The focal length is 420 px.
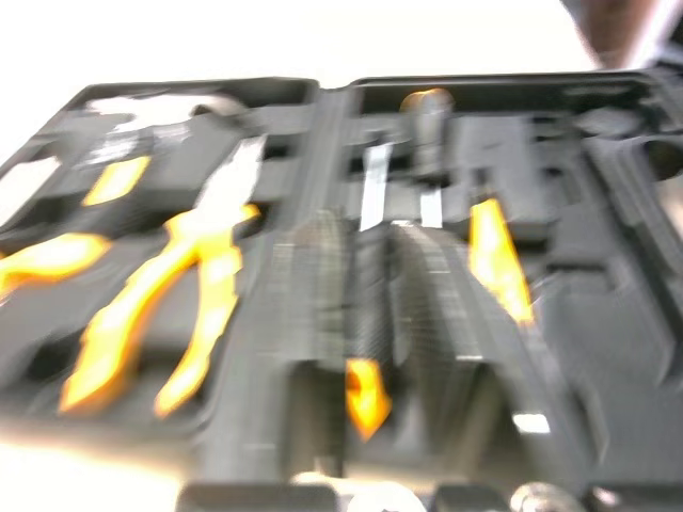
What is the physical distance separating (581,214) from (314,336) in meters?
0.197

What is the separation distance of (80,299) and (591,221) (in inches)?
9.57

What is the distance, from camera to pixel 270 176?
0.745 ft

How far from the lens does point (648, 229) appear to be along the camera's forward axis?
193mm

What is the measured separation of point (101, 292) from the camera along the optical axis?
0.607 feet

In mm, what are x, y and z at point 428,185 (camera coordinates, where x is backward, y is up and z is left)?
(-225, 38, -46)

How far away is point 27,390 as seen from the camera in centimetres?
16.4

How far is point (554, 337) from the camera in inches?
6.55

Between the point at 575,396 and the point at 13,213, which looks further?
the point at 13,213

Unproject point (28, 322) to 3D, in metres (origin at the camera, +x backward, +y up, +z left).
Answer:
(-0.177, -0.029, 0.134)

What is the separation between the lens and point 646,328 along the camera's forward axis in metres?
0.166

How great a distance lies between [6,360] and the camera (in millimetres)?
165

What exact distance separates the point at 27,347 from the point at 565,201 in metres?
0.256

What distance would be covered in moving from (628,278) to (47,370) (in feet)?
0.816

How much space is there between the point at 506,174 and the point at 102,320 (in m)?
0.206

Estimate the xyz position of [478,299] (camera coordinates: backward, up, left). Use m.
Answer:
(-0.067, -0.007, -0.022)

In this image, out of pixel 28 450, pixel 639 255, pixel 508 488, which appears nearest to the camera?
pixel 508 488

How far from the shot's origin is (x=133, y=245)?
205mm

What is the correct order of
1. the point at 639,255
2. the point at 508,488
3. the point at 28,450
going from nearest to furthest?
the point at 508,488 < the point at 28,450 < the point at 639,255

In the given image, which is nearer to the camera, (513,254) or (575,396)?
(575,396)

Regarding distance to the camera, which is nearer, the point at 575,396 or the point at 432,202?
the point at 575,396

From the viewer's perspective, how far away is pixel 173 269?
7.50 inches

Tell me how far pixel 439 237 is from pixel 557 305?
12.0cm
